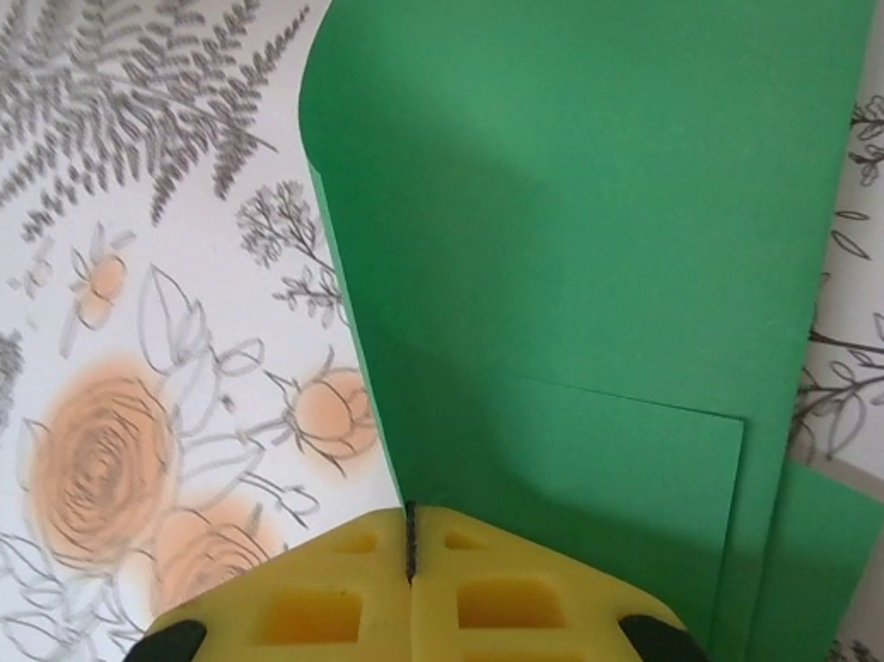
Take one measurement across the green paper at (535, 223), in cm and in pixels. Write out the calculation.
Actual span ≈ 8.5 cm
Endpoints: (322, 182), (816, 279)
Apparent span = √((816 - 322)² + (279 - 182)²) = 503 px
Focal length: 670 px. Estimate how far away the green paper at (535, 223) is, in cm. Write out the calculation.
Depth = focal length · actual span / apparent span = 670 · 8.5 / 503 = 11.3 cm
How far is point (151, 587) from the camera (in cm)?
12.3
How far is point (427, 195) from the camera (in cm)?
11.7
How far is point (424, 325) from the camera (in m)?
0.109
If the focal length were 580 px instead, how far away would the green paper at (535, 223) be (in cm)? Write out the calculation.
Depth = focal length · actual span / apparent span = 580 · 8.5 / 503 = 9.8 cm
